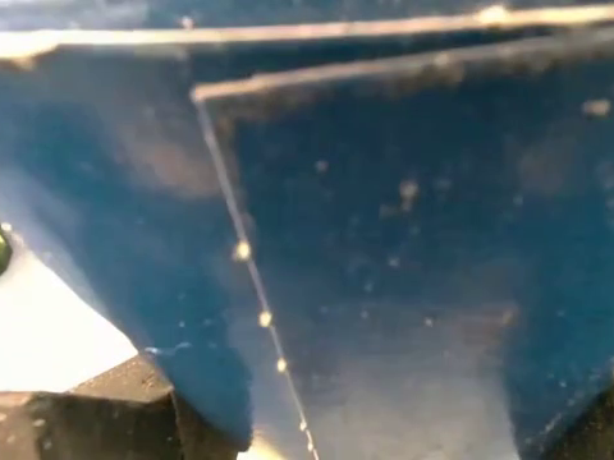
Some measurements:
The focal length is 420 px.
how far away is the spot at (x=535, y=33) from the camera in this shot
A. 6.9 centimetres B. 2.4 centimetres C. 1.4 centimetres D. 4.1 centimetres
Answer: D
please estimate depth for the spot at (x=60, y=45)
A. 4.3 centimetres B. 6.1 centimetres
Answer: A
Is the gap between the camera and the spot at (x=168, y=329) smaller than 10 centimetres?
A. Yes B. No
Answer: A
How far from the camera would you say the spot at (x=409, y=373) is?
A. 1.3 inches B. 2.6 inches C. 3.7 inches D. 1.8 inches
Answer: B
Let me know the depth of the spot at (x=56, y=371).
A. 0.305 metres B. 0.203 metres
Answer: A
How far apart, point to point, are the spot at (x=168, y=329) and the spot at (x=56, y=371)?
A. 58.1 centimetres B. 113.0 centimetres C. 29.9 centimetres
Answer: C
